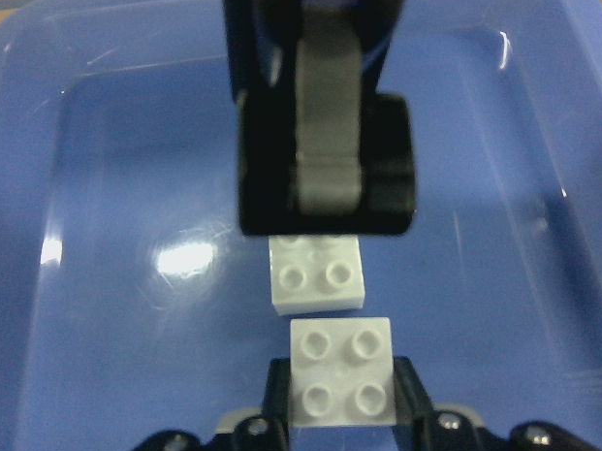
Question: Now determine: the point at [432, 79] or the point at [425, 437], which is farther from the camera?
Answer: My answer is the point at [432, 79].

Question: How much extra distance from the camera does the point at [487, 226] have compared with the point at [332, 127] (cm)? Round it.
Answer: 11 centimetres.

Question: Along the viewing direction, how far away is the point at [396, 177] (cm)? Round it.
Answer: 6 centimetres.

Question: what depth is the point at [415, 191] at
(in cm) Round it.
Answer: Its depth is about 6 centimetres.

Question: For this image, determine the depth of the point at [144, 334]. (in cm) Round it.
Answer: Depth: 17 centimetres.

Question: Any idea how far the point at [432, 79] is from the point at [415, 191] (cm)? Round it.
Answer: ~16 centimetres

